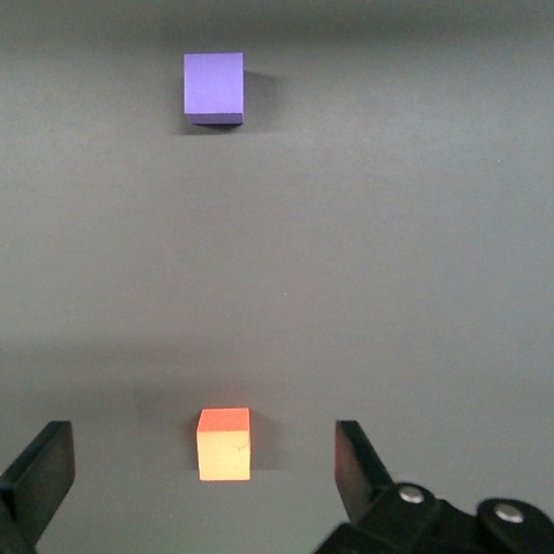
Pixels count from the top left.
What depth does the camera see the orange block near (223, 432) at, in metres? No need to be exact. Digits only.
0.53
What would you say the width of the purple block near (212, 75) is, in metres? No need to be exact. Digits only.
0.06
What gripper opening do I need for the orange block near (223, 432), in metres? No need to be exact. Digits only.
0.06
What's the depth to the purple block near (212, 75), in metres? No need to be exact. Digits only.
0.47
